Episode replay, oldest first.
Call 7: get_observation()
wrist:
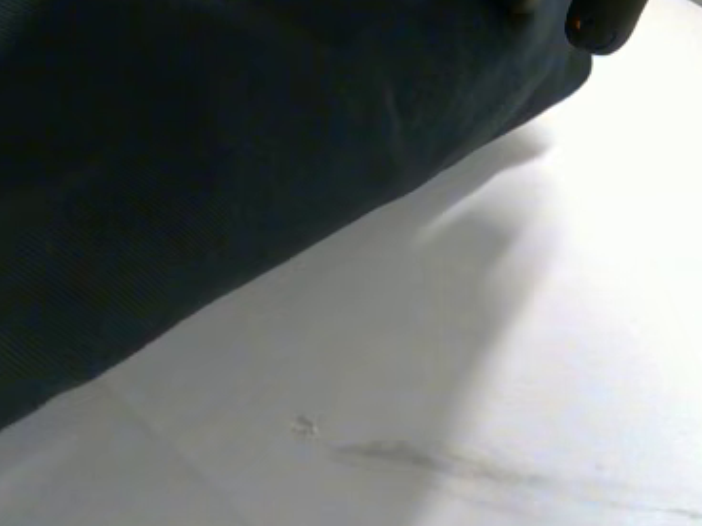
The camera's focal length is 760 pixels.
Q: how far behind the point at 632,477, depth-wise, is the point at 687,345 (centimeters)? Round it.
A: Estimated 4 cm.
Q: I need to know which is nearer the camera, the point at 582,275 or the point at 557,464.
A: The point at 557,464 is the nearer one.
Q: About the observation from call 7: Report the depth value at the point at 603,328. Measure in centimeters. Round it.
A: That's 19 cm.
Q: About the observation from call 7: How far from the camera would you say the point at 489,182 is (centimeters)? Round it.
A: 22 cm.
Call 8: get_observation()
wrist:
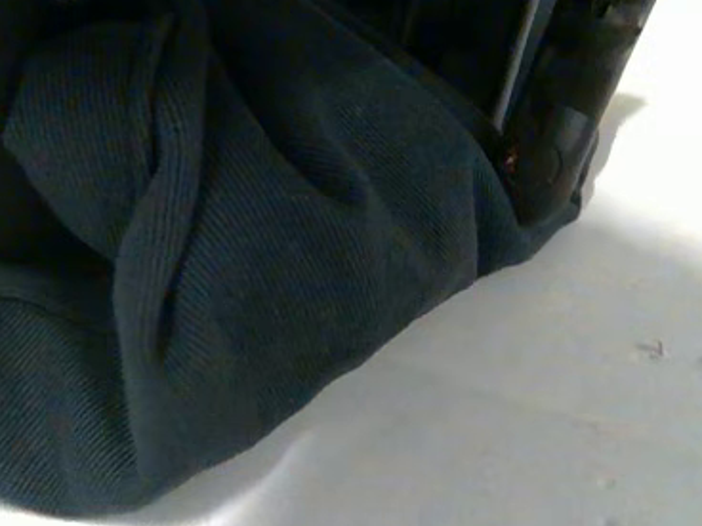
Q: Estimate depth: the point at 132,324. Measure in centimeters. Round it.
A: The point at 132,324 sits about 7 cm away.
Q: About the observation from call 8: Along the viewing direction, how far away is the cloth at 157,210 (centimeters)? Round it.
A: Its depth is about 7 cm.
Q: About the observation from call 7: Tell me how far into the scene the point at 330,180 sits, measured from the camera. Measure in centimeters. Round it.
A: That's 14 cm.
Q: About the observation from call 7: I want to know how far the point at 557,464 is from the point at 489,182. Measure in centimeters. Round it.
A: My estimate is 9 cm.
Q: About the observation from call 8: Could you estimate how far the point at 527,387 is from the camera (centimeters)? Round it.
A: 11 cm.
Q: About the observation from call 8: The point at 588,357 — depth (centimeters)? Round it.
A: 12 cm from the camera.
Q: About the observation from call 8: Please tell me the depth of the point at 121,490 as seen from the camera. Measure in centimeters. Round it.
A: Somewhere near 9 cm.
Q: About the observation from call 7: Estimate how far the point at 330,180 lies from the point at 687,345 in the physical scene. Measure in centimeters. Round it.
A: I'd say 12 cm.
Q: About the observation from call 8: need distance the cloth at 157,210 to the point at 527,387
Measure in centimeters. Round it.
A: Looks like 6 cm.
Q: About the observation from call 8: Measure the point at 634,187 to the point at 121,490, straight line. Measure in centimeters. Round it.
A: Around 14 cm.
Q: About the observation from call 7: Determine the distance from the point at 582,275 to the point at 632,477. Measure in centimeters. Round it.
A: Around 6 cm.
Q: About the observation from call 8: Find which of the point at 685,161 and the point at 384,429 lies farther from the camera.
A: Probably the point at 685,161.
